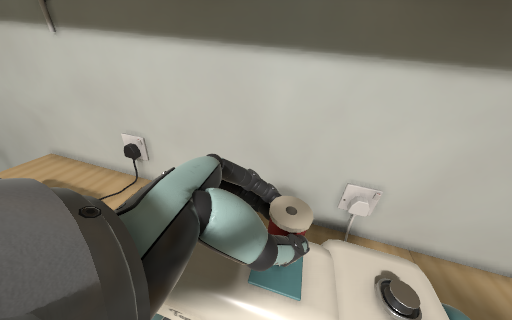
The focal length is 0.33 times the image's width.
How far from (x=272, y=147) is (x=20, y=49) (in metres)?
0.826

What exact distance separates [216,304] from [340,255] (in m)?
0.129

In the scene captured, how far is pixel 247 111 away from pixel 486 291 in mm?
724

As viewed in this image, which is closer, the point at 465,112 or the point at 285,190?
the point at 465,112

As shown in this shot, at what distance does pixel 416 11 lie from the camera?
0.305 metres

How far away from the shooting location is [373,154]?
1.414 feet

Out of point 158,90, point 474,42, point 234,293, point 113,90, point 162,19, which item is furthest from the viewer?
point 113,90

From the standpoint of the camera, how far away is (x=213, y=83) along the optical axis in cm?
45.3

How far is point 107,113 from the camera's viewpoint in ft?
1.939

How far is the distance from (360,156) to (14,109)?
1.223 m

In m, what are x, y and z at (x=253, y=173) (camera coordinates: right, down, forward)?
(-0.002, 0.011, 0.147)

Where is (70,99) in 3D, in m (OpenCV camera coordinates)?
(-0.610, -0.199, 0.605)

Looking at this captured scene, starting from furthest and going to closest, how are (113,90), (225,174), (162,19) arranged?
1. (113,90)
2. (162,19)
3. (225,174)

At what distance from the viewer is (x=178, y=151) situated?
58.6cm

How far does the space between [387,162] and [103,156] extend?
3.035ft

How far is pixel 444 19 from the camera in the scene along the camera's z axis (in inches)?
11.86

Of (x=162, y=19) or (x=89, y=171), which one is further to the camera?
(x=89, y=171)

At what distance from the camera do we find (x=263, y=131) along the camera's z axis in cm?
47.7

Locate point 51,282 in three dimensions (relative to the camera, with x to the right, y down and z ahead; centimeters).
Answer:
(-3.1, 1.9, 2.8)

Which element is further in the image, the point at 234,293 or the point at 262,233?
the point at 234,293

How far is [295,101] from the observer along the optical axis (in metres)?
0.422

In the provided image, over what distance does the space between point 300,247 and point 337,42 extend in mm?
389

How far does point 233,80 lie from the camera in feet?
1.434
